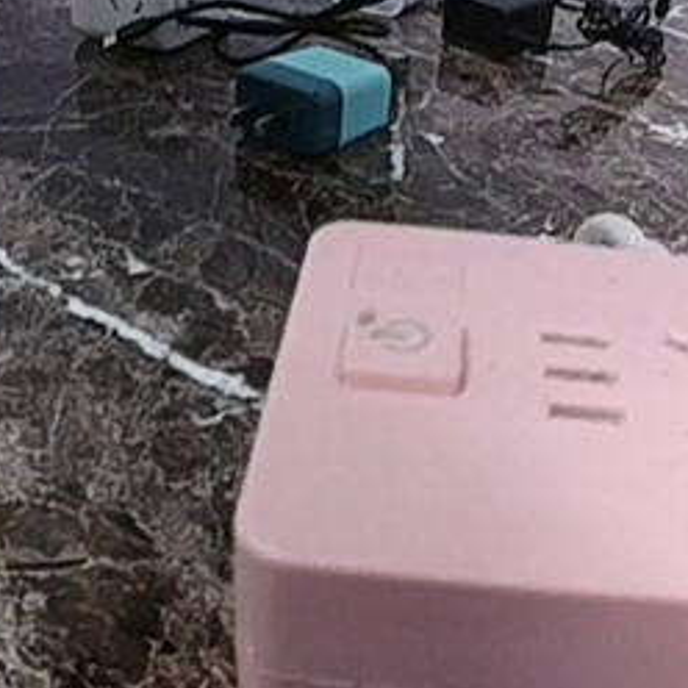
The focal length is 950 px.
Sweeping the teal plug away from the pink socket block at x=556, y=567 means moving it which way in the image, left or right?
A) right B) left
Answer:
B
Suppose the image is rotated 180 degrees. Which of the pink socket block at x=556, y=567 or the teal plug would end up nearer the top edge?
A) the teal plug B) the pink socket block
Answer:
B
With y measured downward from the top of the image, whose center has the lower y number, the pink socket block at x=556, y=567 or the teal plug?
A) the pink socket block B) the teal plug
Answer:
B
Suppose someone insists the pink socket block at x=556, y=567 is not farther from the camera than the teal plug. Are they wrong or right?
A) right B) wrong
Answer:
A
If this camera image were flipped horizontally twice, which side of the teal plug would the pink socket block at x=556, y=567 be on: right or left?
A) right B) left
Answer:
A
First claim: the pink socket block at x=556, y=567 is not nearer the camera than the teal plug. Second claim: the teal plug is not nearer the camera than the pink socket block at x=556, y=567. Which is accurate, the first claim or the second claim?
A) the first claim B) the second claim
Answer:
B
